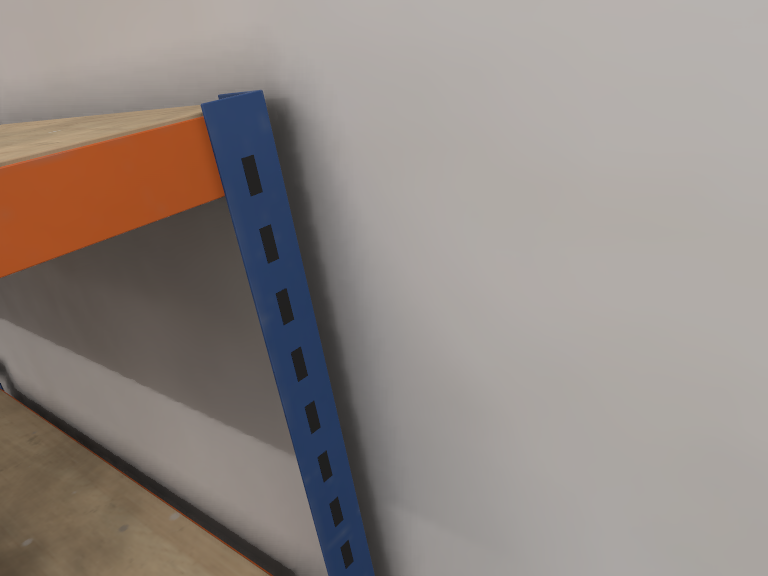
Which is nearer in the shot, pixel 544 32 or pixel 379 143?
pixel 544 32

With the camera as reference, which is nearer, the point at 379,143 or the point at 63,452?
the point at 379,143

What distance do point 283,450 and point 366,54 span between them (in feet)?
1.085

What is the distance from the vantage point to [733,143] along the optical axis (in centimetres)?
20.2

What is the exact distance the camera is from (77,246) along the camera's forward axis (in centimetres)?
25.8

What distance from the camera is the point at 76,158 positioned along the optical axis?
25.3 cm

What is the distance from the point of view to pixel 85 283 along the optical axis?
2.079ft

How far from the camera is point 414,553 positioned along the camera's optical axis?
0.432 metres

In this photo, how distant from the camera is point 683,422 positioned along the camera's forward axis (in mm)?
255

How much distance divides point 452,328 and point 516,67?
13.5cm

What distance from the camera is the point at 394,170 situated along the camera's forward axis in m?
0.301

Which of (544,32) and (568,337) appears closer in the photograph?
(544,32)

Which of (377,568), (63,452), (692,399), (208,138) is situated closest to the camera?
(692,399)

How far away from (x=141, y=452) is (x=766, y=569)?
2.194 feet

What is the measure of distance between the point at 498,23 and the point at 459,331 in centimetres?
14.9

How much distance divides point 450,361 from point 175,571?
1.399 feet

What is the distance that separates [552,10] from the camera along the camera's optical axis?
222mm

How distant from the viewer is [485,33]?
0.242 meters

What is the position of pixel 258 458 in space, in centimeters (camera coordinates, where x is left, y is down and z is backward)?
(11.0, 14.9, -53.4)

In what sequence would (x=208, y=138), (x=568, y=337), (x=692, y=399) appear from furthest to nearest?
1. (x=208, y=138)
2. (x=568, y=337)
3. (x=692, y=399)

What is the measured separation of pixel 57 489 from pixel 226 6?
0.655m

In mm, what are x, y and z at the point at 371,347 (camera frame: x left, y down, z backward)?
(8, 36, -369)

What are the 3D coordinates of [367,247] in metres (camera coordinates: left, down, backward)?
(0.009, -0.022, -0.336)
